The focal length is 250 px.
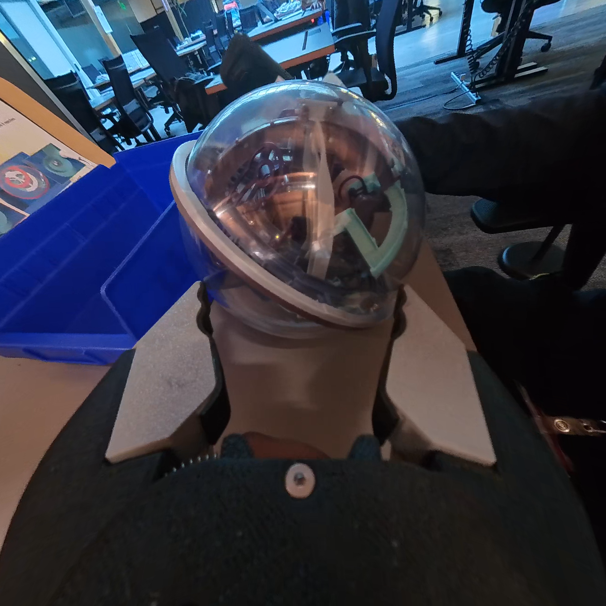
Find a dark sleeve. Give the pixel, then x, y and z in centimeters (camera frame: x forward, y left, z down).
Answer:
[524,157], at (28.2, -24.6, -16.1)

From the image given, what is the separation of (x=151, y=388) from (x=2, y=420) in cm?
31.2

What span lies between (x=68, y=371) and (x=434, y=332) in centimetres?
34.3

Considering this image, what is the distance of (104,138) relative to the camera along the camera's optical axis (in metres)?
2.391

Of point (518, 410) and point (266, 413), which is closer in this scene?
point (518, 410)

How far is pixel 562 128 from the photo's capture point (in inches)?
10.47

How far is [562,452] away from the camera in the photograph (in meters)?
0.213

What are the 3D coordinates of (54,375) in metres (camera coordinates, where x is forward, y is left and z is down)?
(0.266, 0.260, 0.076)

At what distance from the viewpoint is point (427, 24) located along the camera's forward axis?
15.096 feet

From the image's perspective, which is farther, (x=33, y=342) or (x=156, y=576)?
(x=33, y=342)

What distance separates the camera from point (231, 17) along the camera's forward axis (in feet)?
14.919

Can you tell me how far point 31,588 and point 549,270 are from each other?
1.403 m

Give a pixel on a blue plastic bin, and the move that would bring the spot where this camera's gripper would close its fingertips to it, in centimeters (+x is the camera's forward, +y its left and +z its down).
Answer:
[65, 262], offset (15.5, 28.7, -3.4)

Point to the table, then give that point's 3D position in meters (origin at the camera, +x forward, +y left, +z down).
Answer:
(32, 410), at (0.242, 0.257, 0.102)

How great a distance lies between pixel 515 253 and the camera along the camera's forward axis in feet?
3.570

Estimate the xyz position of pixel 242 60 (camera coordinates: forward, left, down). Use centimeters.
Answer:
(24.2, 5.8, -23.1)

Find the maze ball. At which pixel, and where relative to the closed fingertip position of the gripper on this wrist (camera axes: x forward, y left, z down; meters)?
(295, 203), offset (-0.041, 0.003, -0.029)

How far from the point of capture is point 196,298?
111 millimetres

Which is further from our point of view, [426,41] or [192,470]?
[426,41]

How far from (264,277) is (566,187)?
1.271 ft

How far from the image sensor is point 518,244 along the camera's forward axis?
1114 millimetres
